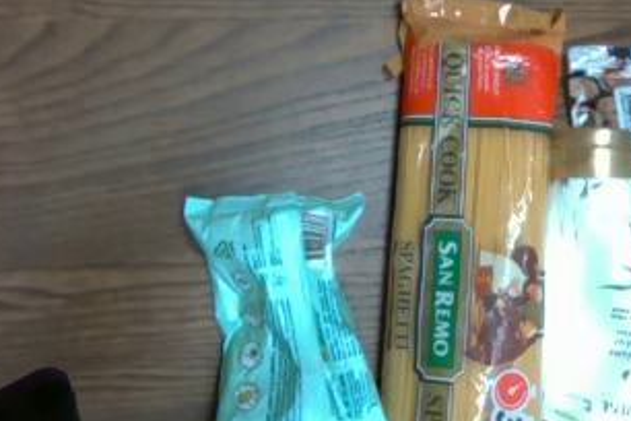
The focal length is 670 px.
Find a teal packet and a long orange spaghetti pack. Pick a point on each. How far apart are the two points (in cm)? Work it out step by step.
Teal packet: pixel (297, 393), depth: about 30.8 cm
Long orange spaghetti pack: pixel (462, 331), depth: about 32.5 cm
Difference in the image plane: about 8.1 cm
Depth difference = 32.5 - 30.8 = 1.7 cm
Total distance = sqrt(difference in the image plane^2 + depth difference^2) = sqrt(8.1^2 + 1.7^2) = 8.3 cm
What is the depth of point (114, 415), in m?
0.315
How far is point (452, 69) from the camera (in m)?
0.351
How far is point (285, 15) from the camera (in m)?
0.362
